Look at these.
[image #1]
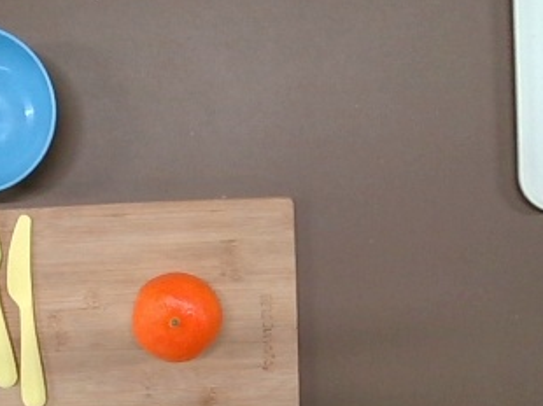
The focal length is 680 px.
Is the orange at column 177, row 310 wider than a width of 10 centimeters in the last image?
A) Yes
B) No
B
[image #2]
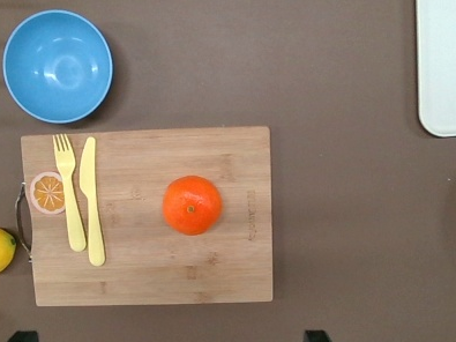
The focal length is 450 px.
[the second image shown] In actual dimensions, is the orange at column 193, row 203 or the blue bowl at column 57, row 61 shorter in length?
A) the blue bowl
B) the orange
B
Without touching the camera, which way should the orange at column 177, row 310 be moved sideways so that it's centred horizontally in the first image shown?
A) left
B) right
B
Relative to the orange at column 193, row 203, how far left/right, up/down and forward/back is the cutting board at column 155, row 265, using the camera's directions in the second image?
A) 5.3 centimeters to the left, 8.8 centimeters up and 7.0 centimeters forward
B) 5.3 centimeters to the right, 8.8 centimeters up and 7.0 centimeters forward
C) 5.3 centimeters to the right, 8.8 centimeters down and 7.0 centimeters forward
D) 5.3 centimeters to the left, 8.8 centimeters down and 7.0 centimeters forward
D
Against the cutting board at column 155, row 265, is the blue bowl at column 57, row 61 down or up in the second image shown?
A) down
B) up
B
